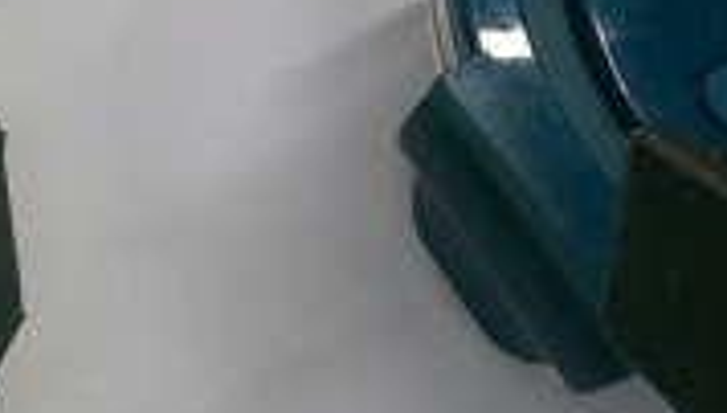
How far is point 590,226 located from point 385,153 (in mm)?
79

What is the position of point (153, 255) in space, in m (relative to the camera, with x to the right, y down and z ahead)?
(-0.043, 0.010, 0.176)

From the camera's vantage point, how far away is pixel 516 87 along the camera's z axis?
0.136 meters

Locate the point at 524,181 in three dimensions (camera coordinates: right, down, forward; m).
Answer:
(0.022, -0.003, 0.130)

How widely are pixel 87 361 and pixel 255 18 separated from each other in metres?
0.091

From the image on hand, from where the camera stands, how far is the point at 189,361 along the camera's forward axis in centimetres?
16.9

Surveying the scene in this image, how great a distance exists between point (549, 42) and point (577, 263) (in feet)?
0.130

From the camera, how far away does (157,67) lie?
0.640 feet

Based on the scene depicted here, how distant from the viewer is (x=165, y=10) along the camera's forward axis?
7.96 inches

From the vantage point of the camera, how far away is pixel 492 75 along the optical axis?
0.136 meters

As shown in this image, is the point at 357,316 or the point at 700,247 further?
the point at 357,316

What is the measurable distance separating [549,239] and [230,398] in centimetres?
7.2

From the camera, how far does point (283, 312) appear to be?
179mm

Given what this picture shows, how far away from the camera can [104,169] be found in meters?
0.181

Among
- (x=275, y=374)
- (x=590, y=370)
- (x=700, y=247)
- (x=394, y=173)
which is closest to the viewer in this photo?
(x=700, y=247)

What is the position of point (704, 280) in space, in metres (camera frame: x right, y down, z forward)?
(0.033, 0.007, 0.093)

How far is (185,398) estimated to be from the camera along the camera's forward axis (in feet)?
0.544

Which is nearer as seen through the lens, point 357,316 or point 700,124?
point 700,124

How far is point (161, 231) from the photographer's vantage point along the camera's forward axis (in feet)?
0.587

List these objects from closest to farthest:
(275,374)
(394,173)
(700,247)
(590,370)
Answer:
(700,247) < (590,370) < (275,374) < (394,173)

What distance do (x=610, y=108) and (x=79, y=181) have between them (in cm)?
10.3
